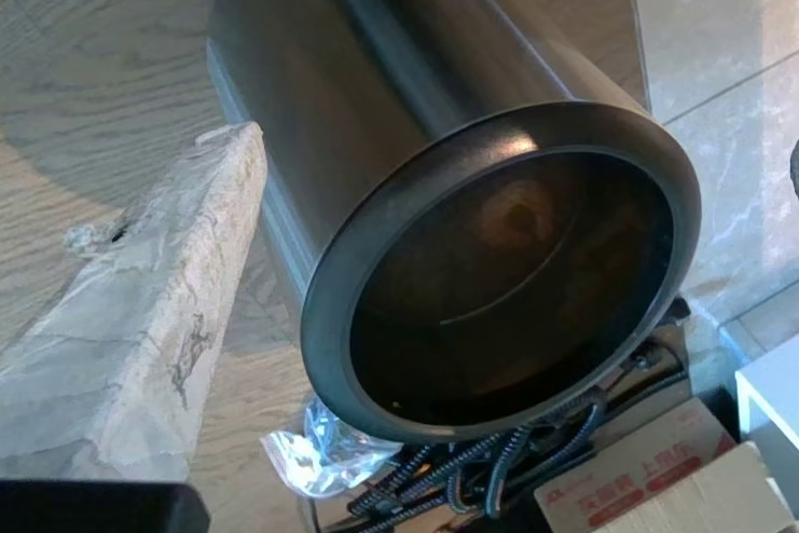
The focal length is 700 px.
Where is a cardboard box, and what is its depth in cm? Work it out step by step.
Pixel: (683, 440)
Edges: (548, 521), (718, 420)
Apparent size = sqrt((718 - 548)^2 + (521 - 420)^2) = 198 px
Actual size: about 31.3 cm
Depth = focal length * actual size / apparent size = 700 * 31.3 / 198 = 110.7 cm
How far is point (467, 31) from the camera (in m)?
0.338
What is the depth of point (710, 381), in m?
1.139
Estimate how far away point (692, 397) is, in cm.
114.4
